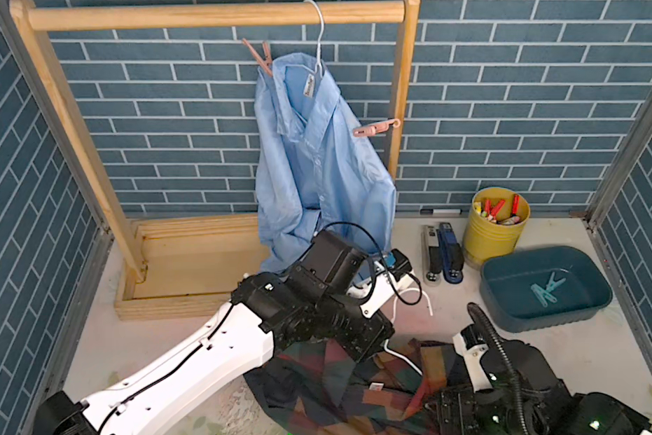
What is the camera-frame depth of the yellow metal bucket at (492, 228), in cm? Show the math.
Edges: (475, 268), (509, 187)
Physical size ≈ 18.1 cm
Size in the image = √((509 − 475)² + (268 − 187)²) = 88 px
Focal length ≈ 520 px
Depth = focal length × physical size ÷ size in the image = 520 × 18.1 ÷ 88 = 107.0 cm
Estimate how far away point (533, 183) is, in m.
1.210
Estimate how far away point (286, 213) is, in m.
1.050
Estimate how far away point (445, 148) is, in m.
1.116
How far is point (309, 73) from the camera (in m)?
0.805
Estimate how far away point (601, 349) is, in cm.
102.0
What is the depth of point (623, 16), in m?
0.910
